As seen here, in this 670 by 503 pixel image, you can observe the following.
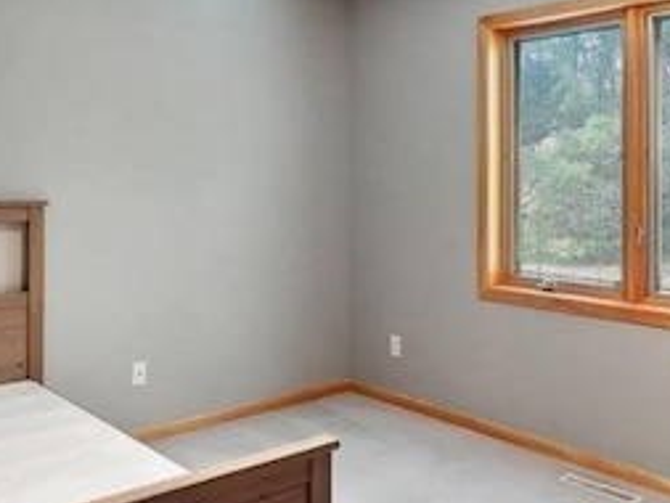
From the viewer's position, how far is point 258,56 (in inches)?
167

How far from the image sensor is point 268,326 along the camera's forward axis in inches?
175

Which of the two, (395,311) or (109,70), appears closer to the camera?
(109,70)

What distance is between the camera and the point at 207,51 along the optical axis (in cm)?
404

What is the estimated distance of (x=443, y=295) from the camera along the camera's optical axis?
428 cm

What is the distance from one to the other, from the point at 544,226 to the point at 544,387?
0.77 meters

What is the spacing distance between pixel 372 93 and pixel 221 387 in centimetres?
184

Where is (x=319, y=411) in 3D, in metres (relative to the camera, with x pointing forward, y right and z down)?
(4.47, -0.09, 0.86)

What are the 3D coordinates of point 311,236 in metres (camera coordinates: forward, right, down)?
(4.61, -0.14, -0.10)

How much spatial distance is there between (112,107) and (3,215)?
0.74m

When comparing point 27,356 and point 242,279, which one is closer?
point 27,356

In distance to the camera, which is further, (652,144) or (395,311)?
(395,311)

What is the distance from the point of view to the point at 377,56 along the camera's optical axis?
4519mm

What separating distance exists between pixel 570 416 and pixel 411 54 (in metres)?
2.03

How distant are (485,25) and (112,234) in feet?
6.86

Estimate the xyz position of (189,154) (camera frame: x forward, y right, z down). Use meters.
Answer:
(4.03, -0.74, -0.50)

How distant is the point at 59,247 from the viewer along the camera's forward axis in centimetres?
361

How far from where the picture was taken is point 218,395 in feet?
14.0

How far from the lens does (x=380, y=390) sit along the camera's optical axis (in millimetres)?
4686

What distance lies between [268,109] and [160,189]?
0.79 meters

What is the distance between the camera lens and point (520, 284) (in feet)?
13.2
